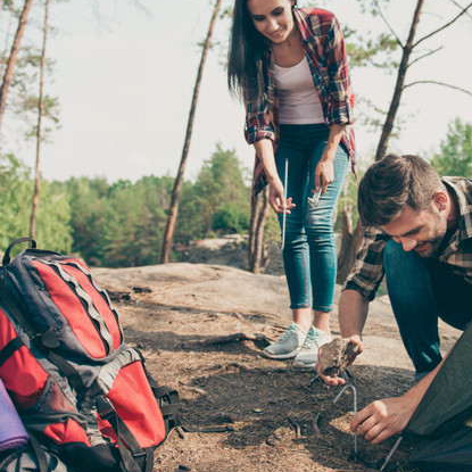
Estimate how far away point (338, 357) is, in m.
1.999
